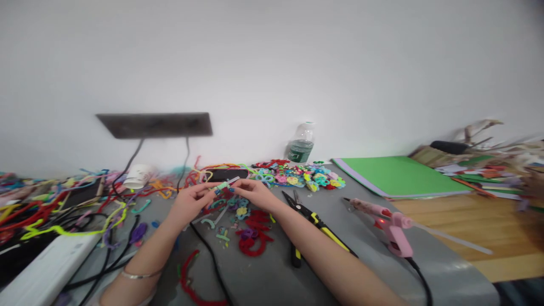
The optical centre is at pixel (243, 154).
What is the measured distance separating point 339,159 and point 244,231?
1.567ft

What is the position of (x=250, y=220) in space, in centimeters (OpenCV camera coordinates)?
(1.6, 20.2, 30.4)

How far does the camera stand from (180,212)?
24.2cm

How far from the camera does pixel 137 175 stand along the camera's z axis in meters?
0.39

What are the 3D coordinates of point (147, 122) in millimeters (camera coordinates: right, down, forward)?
(-225, -99, 312)

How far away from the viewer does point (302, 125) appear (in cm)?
38.0

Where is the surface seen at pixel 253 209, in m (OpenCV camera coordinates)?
(0.025, 0.182, 0.323)

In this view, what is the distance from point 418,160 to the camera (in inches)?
20.80

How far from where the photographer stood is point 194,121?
338 mm

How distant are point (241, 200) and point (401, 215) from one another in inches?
12.10

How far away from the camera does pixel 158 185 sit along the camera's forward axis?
0.39 m

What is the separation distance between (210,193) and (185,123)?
23.4 centimetres

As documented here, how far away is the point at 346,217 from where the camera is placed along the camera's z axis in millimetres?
318

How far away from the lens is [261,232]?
280 millimetres

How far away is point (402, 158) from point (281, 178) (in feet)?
1.96

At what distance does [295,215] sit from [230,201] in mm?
154

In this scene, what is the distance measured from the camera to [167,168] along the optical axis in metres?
0.45
